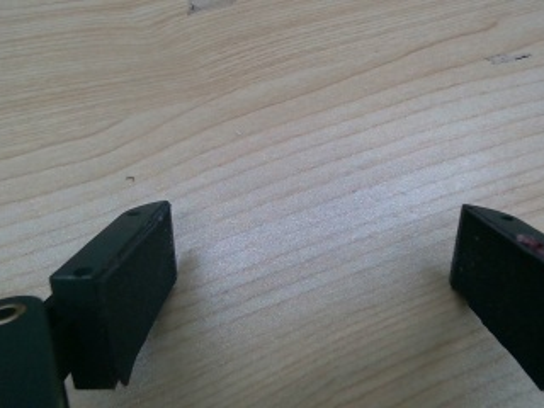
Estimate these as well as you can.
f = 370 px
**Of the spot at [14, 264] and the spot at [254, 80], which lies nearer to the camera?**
spot at [14, 264]

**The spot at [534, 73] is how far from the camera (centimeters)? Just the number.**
14.6

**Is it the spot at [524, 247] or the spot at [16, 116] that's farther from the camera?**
spot at [16, 116]

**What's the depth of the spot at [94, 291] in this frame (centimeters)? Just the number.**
6.1

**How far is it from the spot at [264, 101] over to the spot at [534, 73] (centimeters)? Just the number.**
11.0

